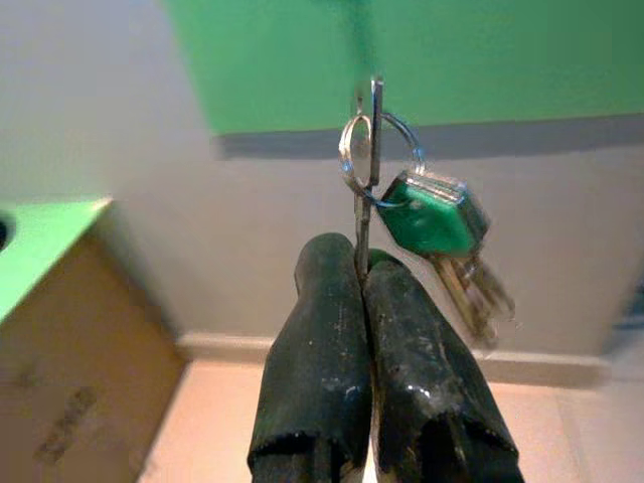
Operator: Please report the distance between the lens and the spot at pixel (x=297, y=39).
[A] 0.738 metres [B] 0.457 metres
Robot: [B] 0.457 metres
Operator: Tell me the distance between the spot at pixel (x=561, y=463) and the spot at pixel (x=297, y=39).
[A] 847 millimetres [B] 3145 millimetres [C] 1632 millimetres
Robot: [A] 847 millimetres
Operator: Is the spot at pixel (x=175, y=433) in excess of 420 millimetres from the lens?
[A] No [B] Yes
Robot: [B] Yes
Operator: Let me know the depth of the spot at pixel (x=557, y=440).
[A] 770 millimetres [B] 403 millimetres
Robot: [A] 770 millimetres
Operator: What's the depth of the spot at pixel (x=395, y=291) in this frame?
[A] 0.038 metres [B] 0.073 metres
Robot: [B] 0.073 metres
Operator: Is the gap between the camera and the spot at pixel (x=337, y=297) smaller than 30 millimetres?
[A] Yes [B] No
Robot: [B] No
